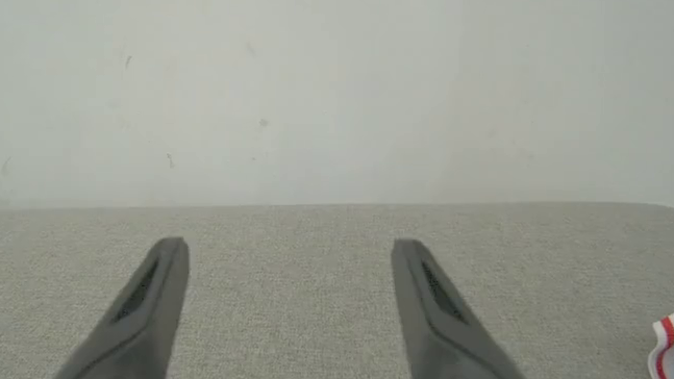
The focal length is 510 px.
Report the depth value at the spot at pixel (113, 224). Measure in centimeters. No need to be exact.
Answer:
45
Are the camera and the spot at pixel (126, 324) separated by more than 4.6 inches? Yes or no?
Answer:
No.
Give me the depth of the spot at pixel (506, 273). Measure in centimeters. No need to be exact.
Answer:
37
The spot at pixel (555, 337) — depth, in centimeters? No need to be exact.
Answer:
31
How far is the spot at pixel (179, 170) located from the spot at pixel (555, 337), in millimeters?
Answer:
491
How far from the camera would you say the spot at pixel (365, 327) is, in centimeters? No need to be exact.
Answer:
31
